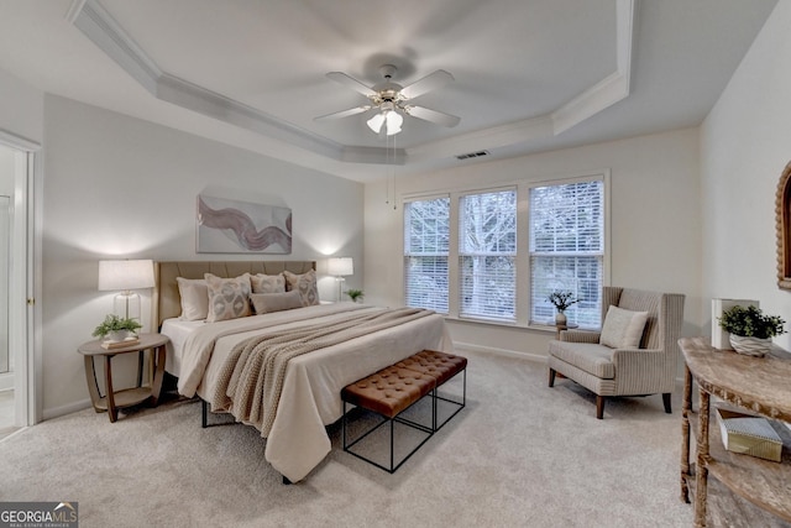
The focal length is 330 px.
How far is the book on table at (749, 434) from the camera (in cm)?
151.2
